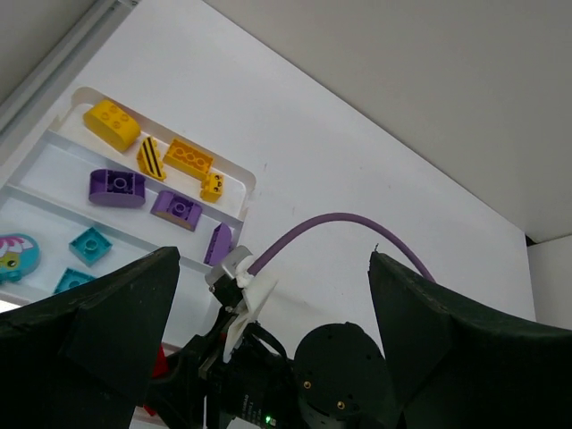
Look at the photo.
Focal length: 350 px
The z-distance from the camera to pixel (109, 197) is 41.0 cm.
The z-distance from the camera to pixel (430, 349) is 8.5 cm.
Between pixel (85, 46) and pixel (301, 147), the one that comes first in depth is pixel (85, 46).
Out of pixel (214, 314) and pixel (401, 19), closest to the camera is pixel (214, 314).
